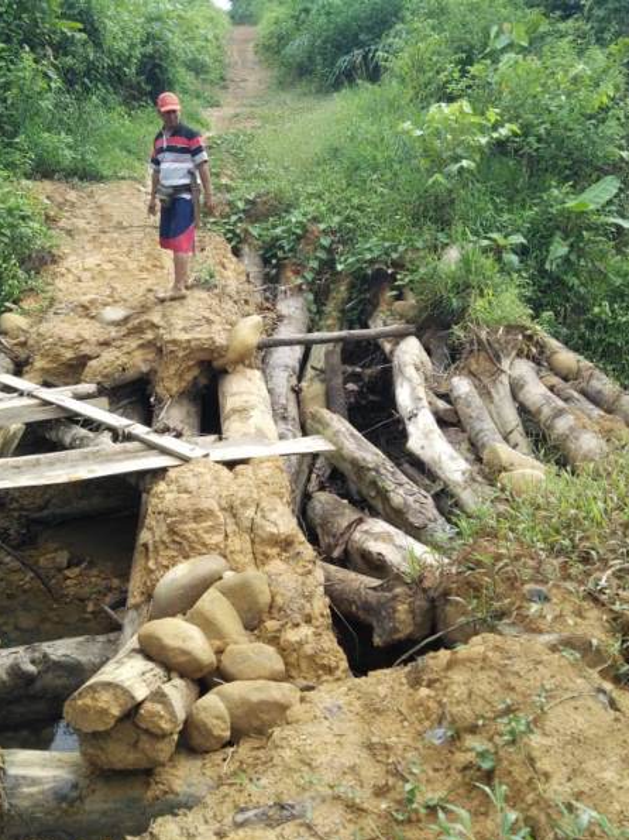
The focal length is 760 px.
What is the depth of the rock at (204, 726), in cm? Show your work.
Edges: (208, 693), (208, 753)
True size ≈ 19.0 cm
Size in pixels = 753 - 693 = 60 px
Distance = focal length × true size / size in pixels = 760 × 19.0 / 60 = 240.7 cm
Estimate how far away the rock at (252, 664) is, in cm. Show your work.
Edges: (218, 664), (285, 665)
True size ≈ 23.4 cm
Size in pixels = √((285 - 218)² + (665 - 664)²) = 67 px
Distance = focal length × true size / size in pixels = 760 × 23.4 / 67 = 265.4 cm
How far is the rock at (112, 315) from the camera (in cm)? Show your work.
Edges: (96, 314), (131, 314)
True size ≈ 26.2 cm
Size in pixels = 131 - 96 = 35 px
Distance = focal length × true size / size in pixels = 760 × 26.2 / 35 = 568.9 cm
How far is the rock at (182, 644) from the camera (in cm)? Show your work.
Edges: (142, 626), (217, 667)
True size ≈ 28.2 cm
Size in pixels = √((217 - 142)² + (667 - 626)²) = 85 px
Distance = focal length × true size / size in pixels = 760 × 28.2 / 85 = 252.1 cm
